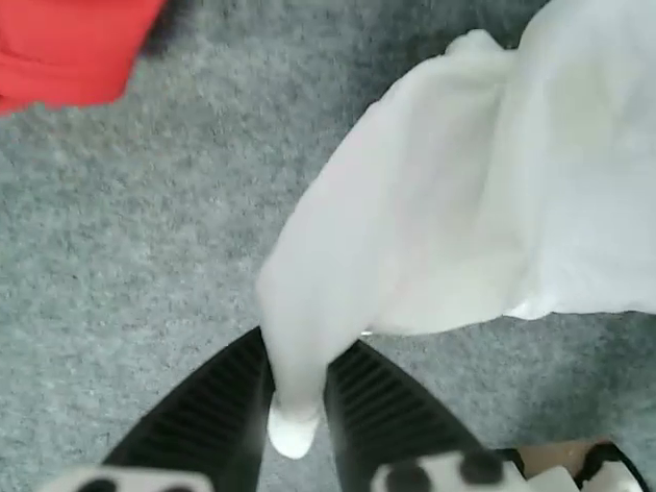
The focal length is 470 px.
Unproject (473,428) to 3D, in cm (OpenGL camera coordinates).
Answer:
(7.4, -9.4, -24.2)

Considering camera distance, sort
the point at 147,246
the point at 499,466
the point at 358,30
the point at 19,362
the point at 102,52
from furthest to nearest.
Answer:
the point at 19,362
the point at 147,246
the point at 358,30
the point at 102,52
the point at 499,466

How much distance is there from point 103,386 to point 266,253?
4.65 inches

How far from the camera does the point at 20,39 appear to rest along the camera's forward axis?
0.143 m

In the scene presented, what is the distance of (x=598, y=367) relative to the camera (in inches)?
9.17

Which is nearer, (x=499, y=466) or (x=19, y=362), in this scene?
(x=499, y=466)

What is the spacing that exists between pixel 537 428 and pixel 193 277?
0.625 feet

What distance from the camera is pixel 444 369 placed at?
0.235m

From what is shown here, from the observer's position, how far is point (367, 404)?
0.097 m

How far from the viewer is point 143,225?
223mm

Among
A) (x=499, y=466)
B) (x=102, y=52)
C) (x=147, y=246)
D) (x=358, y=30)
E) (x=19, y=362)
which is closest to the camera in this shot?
(x=499, y=466)

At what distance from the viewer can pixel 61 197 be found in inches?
8.72

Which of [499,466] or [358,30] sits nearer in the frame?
[499,466]

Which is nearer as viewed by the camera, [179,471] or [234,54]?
[179,471]

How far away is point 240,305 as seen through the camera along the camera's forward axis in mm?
233

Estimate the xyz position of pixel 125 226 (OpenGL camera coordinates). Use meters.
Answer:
(-0.096, 0.009, -0.224)

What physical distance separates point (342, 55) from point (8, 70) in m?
0.119

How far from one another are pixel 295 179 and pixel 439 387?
126 millimetres

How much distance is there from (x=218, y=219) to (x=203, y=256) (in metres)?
0.021

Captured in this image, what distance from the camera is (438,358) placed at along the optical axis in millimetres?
234

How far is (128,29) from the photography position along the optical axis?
151 millimetres

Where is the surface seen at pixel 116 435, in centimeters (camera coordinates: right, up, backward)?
(-11.7, -10.5, -26.1)

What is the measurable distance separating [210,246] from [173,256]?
0.77 inches
